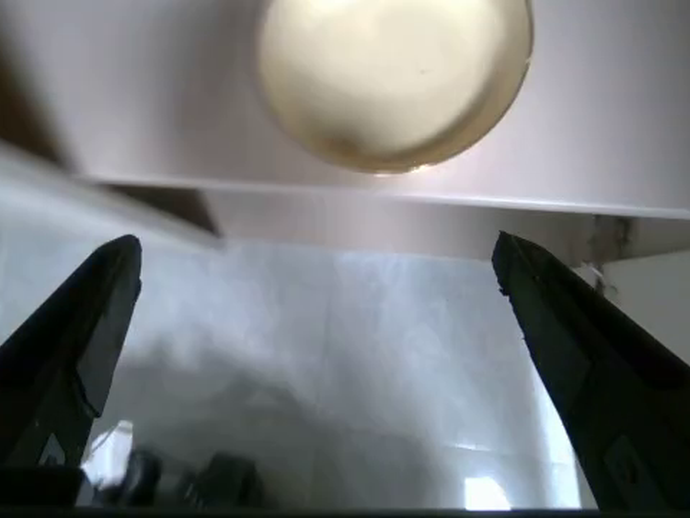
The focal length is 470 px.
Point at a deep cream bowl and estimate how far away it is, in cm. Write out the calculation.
Pixel: (391, 74)
Endpoints: (260, 86), (519, 86)
Span in pixels = 519 - 260 = 259 px
Physical span ≈ 14.6 cm
Distance from the camera = focal length * physical span / span in pixels = 470 * 14.6 / 259 = 26.5 cm
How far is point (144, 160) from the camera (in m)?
0.30
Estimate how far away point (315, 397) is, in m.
0.65
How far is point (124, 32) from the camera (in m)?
0.31
